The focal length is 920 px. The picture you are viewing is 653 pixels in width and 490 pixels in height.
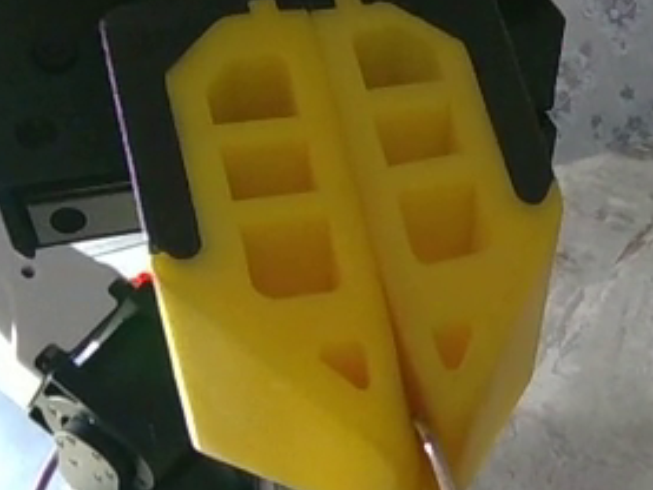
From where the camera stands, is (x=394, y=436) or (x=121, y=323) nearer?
(x=394, y=436)

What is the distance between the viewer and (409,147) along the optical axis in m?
0.12

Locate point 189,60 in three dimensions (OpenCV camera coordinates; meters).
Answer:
(-0.016, -0.022, 0.119)

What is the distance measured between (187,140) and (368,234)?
0.079 feet

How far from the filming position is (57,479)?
1.892ft

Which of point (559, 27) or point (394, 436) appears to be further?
point (559, 27)

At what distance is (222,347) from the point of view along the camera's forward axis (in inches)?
4.09

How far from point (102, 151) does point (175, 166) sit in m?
0.05

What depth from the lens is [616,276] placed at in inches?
23.19

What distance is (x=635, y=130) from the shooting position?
0.76 m

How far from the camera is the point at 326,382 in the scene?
0.10 m

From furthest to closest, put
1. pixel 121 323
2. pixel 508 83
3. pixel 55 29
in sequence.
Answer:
1. pixel 121 323
2. pixel 55 29
3. pixel 508 83

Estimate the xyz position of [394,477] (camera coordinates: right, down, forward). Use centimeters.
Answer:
(0.8, 2.6, 10.0)

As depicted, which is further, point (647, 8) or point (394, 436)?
point (647, 8)

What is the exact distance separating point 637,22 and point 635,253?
21.0 centimetres

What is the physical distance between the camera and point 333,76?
4.73 inches

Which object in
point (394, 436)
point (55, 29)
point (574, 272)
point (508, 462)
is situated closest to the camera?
point (394, 436)

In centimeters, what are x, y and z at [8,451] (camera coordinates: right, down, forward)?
(-20.4, 13.4, 61.2)

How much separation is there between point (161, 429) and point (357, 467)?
33.7cm

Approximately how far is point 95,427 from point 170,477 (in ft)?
0.16

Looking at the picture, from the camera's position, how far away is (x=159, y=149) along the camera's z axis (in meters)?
0.11

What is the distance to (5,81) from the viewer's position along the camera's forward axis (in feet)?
0.48

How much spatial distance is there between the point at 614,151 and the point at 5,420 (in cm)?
47.8
